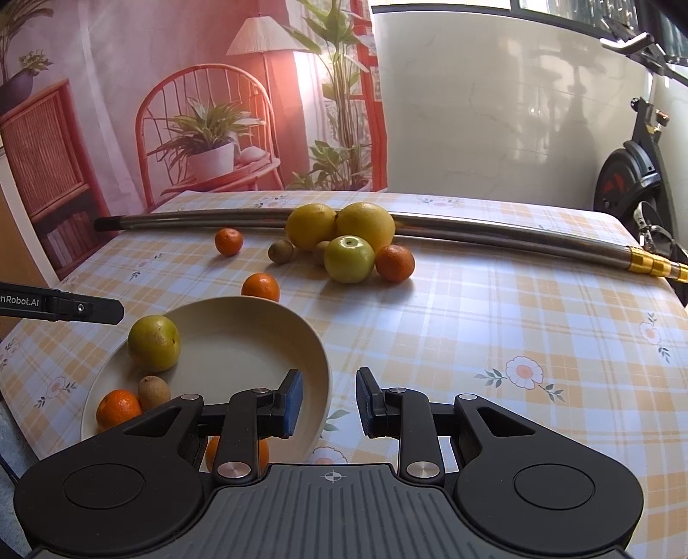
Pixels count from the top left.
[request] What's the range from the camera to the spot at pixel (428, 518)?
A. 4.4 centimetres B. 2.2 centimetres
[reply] A
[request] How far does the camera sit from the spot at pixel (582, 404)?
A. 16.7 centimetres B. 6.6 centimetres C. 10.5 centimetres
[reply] A
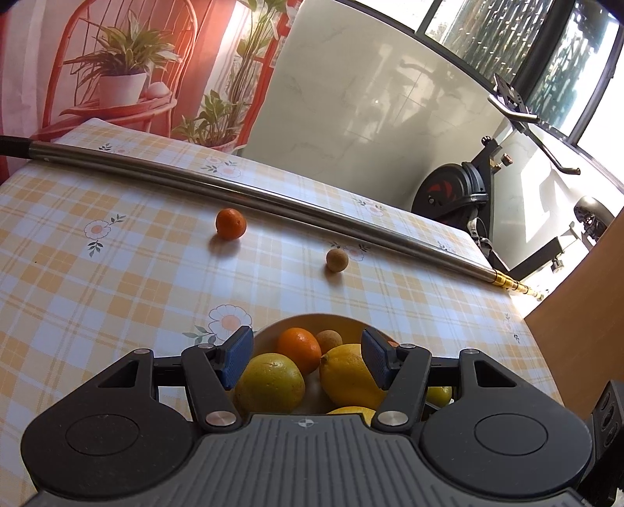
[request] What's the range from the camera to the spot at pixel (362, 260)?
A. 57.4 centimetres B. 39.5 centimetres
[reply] B
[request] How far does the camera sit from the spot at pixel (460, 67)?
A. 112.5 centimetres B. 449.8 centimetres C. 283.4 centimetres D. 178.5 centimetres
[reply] A
